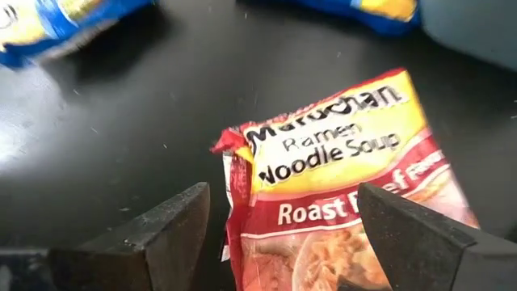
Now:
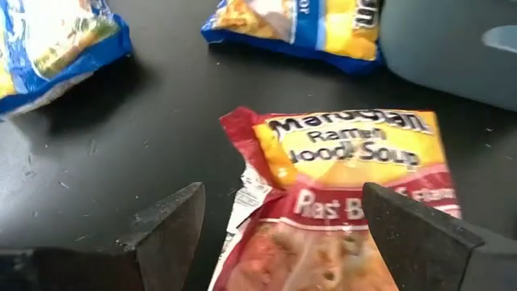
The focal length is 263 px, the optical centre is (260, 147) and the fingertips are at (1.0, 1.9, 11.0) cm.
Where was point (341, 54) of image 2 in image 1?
[375, 13]
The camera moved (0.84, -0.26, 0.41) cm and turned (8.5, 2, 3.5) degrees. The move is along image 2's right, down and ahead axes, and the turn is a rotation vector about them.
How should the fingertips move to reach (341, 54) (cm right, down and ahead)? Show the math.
In image 1: (375, 13)
Lens distortion: small, but the point shifts too little to triangulate reliably
Depth ≈ 16.4 cm
Right of the camera = (x − centre x) × depth / focal length = (341 − 260) × 16.4 / 263 = 5.1 cm
Down from the camera = (y − centre y) × depth / focal length = (54 − 147) × 16.4 / 263 = -5.8 cm
Offset = (right, down, depth) − fingertips = (5.1, -5.8, 16.4) − (1.0, 1.9, 11.0) = (4.1, -7.7, 5.4) cm
Would closing now pinch that exact spot? no
